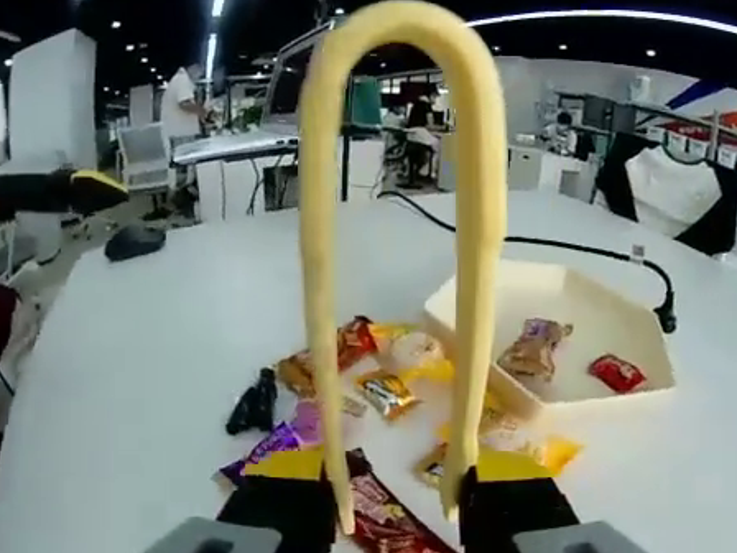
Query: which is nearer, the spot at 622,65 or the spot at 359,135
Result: The spot at 359,135
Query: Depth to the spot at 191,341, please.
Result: Approx. 25 centimetres
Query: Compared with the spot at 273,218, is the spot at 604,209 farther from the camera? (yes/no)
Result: Yes
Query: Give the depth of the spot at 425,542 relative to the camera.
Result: Approx. 11 centimetres
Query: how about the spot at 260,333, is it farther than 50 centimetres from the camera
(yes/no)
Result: No
